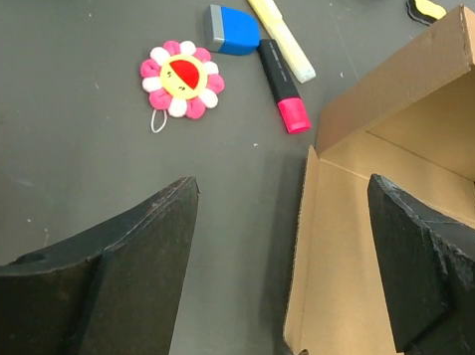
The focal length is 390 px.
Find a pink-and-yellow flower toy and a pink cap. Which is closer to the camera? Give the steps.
Pink-and-yellow flower toy: at (182, 78), depth ≈ 33.2 cm
Pink cap: at (294, 115), depth ≈ 38.1 cm
Depths: 33.2 < 38.1
Closer to the camera: pink-and-yellow flower toy
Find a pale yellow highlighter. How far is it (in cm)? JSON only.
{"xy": [282, 35], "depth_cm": 42.0}
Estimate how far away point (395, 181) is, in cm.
44.0
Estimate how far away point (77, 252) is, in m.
0.078
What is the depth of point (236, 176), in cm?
34.2
